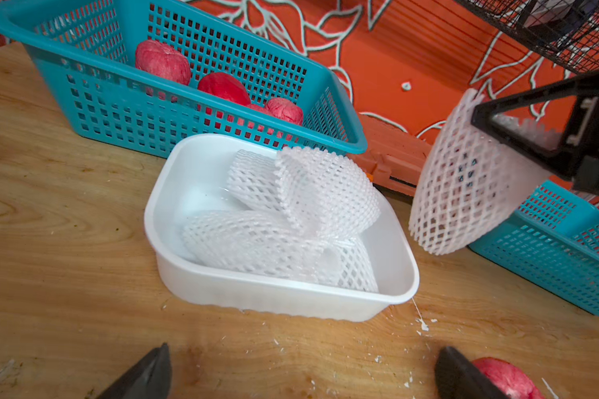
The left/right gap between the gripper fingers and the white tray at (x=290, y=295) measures 1.1 centimetres left.
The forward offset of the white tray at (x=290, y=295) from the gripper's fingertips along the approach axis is 9.3 centimetres.
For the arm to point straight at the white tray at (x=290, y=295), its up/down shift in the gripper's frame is 6.0 centimetres down.
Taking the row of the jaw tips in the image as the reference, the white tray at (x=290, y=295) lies above it.
